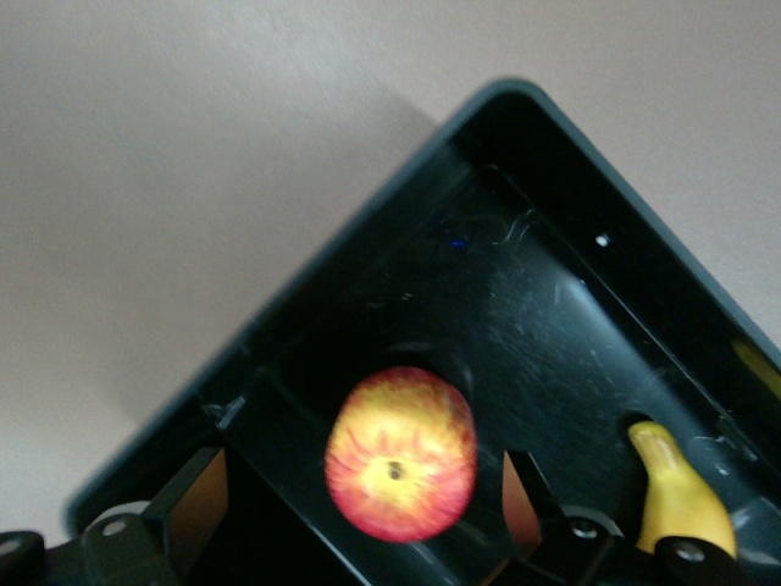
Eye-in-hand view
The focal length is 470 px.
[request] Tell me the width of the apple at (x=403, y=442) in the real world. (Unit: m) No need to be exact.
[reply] Around 0.07 metres.
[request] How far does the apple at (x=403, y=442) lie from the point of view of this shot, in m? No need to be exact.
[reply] Around 0.19 metres.
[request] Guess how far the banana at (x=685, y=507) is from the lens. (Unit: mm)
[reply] Around 223 millimetres.
